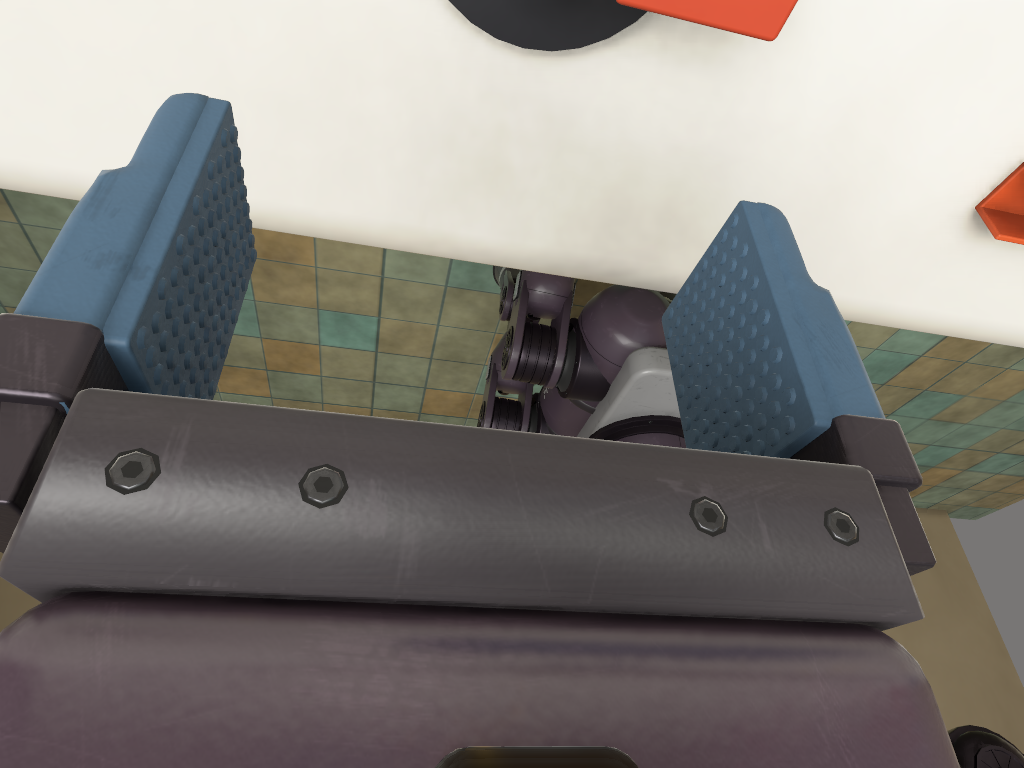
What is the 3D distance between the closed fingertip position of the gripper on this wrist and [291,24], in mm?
146

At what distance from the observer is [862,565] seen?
72 millimetres

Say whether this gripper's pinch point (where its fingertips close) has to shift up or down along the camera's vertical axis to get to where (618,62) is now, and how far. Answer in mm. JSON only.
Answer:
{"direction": "up", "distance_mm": 87}

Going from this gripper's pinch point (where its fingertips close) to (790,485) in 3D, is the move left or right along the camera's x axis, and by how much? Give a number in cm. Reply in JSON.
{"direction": "right", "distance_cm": 4.0}

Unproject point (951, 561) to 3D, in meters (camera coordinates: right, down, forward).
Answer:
(1.957, 0.790, 2.707)

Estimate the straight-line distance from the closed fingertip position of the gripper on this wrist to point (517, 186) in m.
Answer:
0.155

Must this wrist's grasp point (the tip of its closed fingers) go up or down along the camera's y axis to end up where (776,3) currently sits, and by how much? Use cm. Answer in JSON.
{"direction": "up", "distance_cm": 7.3}

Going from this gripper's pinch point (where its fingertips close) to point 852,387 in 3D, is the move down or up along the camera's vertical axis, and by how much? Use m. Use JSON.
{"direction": "down", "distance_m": 0.033}

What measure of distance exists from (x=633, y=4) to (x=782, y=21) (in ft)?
0.142

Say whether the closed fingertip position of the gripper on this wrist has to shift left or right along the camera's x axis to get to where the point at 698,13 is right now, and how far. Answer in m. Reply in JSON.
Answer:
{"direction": "right", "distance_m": 0.057}

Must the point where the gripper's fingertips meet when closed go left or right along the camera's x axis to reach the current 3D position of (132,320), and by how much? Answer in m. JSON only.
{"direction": "left", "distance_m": 0.042}

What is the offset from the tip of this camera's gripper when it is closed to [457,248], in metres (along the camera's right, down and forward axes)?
(-0.022, -0.036, 0.180)

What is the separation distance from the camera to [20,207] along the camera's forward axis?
4.349 feet

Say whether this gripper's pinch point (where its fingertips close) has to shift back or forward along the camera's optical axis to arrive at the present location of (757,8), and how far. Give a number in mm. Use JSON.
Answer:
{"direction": "forward", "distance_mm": 42}

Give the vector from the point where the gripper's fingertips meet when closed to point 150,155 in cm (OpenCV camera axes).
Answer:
(-4.9, -0.2, -3.7)

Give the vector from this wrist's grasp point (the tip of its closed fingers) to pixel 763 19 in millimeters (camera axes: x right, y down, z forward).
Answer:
(76, -70, 44)

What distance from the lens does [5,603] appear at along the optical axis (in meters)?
1.822

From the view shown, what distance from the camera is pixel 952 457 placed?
2.405 m
